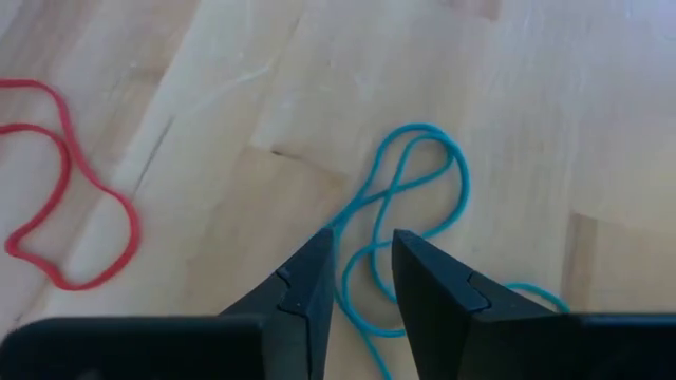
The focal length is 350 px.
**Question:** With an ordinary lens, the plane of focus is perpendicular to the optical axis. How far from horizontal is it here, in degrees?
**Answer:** 15

